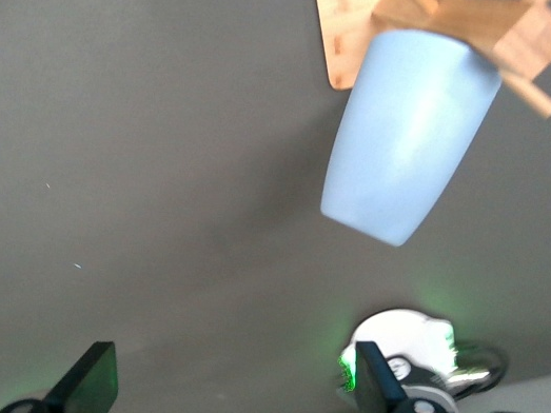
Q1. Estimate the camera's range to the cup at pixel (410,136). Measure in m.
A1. 0.214 m.

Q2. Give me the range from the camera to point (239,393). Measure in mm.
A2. 809 mm.

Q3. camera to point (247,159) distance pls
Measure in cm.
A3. 57.6 cm.

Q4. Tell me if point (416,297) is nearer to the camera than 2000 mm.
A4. Yes.

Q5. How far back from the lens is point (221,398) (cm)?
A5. 82.1 cm.

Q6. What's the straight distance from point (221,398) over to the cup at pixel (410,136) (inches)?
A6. 30.1 in.

